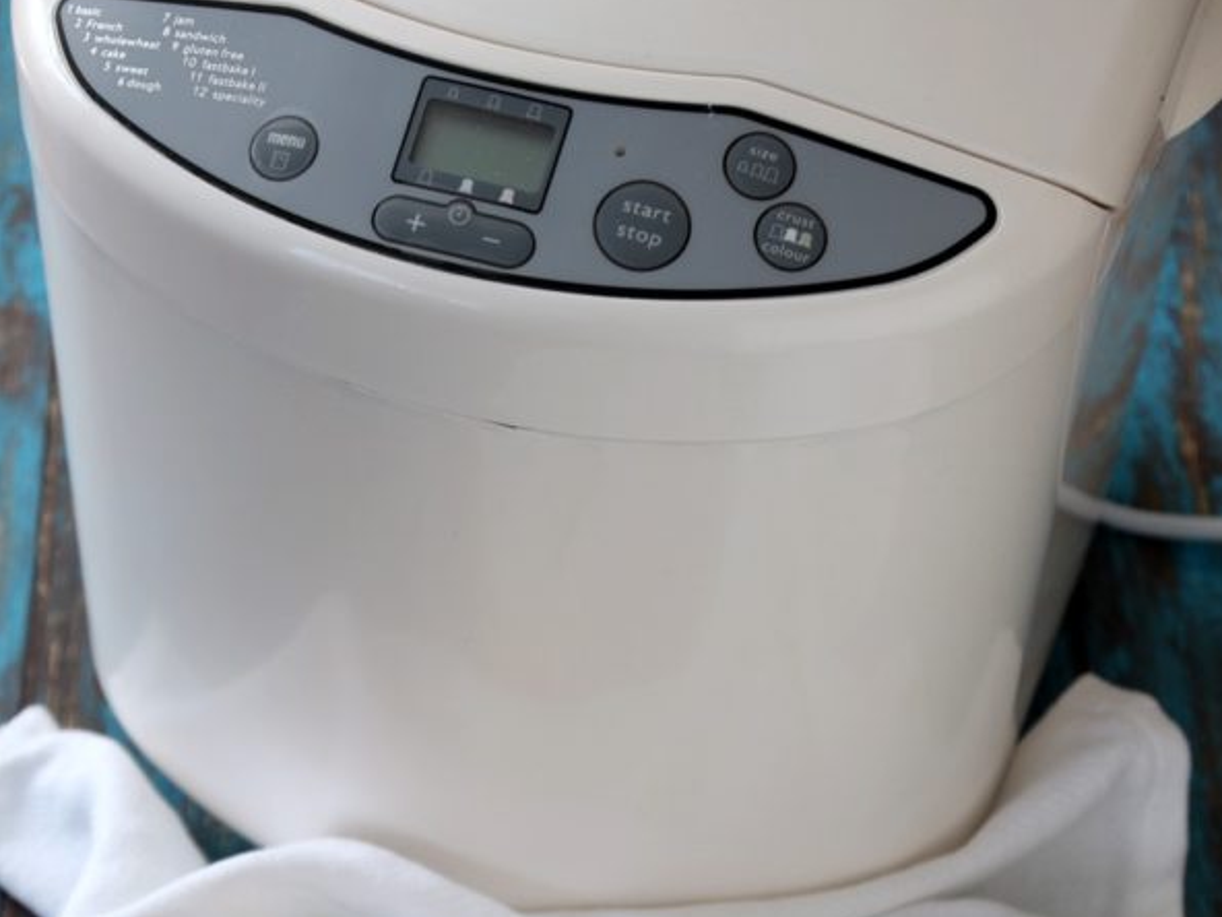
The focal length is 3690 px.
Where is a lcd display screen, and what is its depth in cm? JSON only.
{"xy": [484, 143], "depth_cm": 84.8}
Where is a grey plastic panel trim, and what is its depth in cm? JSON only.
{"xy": [601, 147], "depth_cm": 84.4}
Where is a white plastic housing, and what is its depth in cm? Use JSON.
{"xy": [548, 515], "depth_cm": 86.1}
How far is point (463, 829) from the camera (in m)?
0.958
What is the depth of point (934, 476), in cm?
86.4
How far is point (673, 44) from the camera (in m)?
0.848
